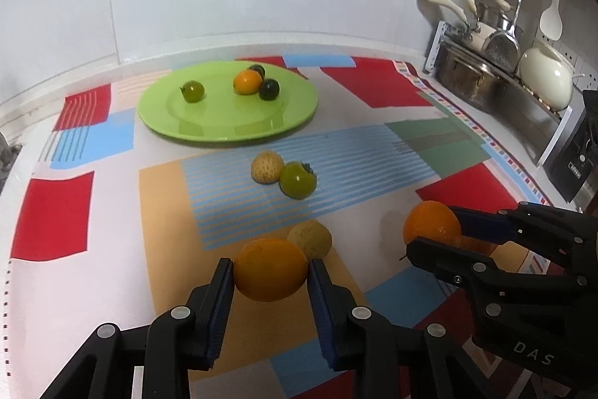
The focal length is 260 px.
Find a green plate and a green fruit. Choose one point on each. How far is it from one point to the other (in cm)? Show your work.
Green plate: pixel (226, 116), depth ≈ 27.2 cm
Green fruit: pixel (297, 182), depth ≈ 18.8 cm
Offset in the image plane ≈ 10.6 cm
Depth offset = 27.2 − 18.8 = 8.4 cm
Total distance = √(offset in the image plane² + depth offset²) = √(10.6² + 8.4²) = 13.5 cm
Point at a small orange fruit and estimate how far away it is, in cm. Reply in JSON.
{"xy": [247, 82], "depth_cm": 29.1}
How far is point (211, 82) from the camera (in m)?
0.32
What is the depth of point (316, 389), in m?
0.11
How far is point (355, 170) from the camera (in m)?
0.23
